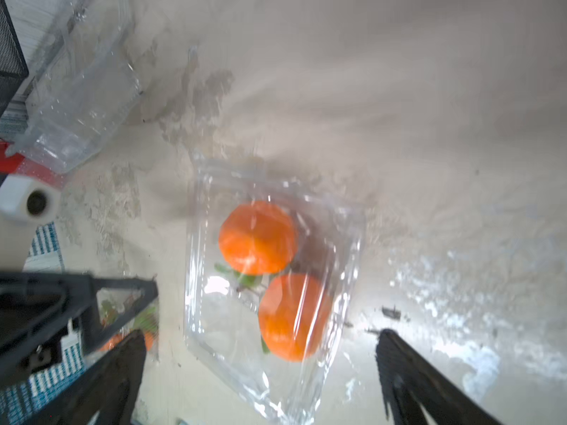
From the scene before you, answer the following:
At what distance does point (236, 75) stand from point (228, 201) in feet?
0.40

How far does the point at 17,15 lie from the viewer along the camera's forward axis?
0.34 meters

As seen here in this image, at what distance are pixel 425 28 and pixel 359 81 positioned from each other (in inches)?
1.78

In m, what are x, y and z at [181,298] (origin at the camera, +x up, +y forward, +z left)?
(-0.117, 0.335, 0.149)

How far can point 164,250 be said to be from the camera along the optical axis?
1.105 ft

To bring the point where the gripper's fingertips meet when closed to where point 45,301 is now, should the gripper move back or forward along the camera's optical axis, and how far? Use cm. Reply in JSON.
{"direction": "forward", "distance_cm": 2.7}

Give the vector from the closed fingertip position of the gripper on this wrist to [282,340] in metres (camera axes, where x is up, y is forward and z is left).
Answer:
(-0.047, 0.101, -0.007)

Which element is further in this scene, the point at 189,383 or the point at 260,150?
the point at 189,383

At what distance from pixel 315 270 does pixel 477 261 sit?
0.11 m

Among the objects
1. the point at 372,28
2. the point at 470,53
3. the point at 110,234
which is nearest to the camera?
the point at 470,53

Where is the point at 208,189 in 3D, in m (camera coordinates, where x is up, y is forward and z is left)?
(0.026, 0.275, 0.090)

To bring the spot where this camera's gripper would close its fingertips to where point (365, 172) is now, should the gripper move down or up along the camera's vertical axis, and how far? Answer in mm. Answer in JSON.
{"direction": "up", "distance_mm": 79}

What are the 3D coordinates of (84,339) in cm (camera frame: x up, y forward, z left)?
(-10.6, 19.7, 17.8)

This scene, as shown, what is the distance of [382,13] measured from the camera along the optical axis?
0.17 metres

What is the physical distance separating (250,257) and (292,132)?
0.11 m

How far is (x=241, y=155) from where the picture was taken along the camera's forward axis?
0.24m

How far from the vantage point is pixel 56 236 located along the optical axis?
21.61 inches

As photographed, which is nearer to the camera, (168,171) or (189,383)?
(168,171)

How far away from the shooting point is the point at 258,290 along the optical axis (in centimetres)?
25.9

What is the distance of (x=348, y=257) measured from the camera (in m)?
0.21

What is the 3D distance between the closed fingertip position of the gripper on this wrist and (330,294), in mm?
135

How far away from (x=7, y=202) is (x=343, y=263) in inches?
10.58

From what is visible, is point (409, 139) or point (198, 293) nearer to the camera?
point (409, 139)

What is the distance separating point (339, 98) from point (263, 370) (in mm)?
274

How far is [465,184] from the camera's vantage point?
16.5 centimetres

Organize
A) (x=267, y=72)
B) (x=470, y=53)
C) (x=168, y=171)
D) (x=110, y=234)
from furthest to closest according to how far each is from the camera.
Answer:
(x=110, y=234), (x=168, y=171), (x=267, y=72), (x=470, y=53)

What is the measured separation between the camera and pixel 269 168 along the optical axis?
232 mm
